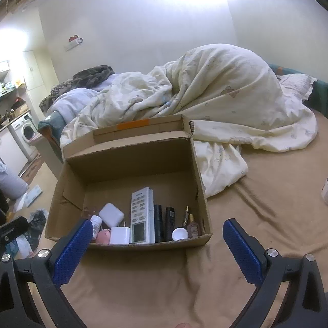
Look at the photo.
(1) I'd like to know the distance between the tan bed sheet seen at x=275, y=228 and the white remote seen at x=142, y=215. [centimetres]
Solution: 26.0 cm
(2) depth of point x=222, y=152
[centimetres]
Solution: 37.9 cm
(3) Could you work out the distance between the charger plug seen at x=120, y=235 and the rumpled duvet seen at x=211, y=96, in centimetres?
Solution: 46.4 cm
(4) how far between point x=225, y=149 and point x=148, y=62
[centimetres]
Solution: 149.8 cm
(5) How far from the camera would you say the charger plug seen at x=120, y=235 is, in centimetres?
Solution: 26.0 cm
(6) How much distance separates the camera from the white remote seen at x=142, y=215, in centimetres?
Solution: 27.5 cm
